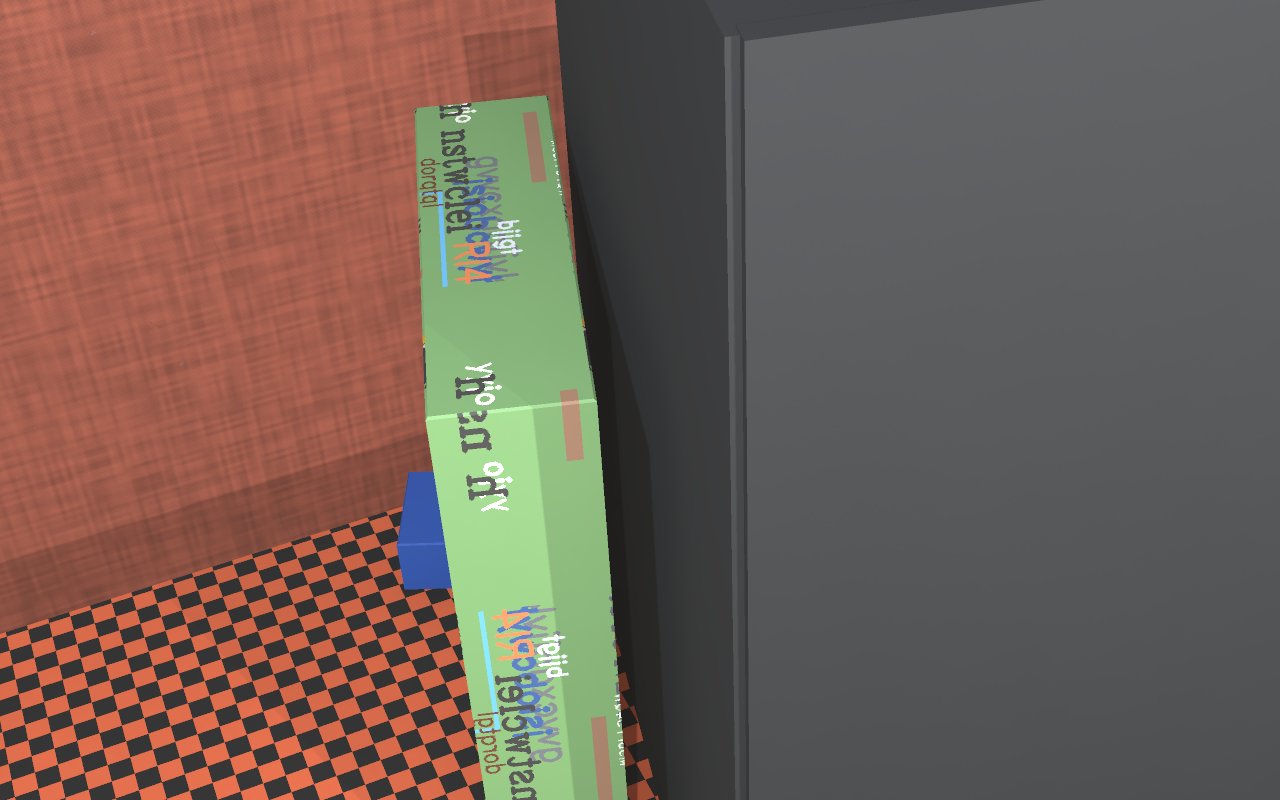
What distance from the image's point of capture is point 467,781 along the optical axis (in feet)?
2.577

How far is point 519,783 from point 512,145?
240 mm

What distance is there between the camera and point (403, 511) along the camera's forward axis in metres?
0.880

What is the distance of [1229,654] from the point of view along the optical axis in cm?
54.0

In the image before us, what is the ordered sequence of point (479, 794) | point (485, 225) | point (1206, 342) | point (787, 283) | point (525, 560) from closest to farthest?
1. point (787, 283)
2. point (1206, 342)
3. point (525, 560)
4. point (485, 225)
5. point (479, 794)

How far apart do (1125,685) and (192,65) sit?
68.4cm

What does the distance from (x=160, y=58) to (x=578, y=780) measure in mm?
548

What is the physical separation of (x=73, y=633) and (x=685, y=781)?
36.7 cm

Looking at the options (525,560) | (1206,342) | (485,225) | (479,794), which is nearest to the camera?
(1206,342)

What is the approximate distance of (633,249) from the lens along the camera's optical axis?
56.9cm

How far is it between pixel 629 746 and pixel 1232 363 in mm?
409

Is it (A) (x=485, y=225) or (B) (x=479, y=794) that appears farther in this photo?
(B) (x=479, y=794)

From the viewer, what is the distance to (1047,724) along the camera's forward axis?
1.781ft

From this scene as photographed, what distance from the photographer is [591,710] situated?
62.4 cm

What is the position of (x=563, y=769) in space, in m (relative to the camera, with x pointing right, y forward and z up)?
(-0.028, 0.642, -0.137)

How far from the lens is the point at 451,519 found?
0.558 metres

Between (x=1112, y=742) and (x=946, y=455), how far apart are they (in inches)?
5.95

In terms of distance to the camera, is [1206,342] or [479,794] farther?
[479,794]

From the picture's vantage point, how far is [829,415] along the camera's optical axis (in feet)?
1.458

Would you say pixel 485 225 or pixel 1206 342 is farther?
pixel 485 225

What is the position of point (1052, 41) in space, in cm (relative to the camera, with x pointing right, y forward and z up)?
(9.3, 38.8, 8.1)

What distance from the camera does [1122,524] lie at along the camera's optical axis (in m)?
0.492

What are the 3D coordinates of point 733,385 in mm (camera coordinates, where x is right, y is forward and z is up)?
(24, 437, 4)
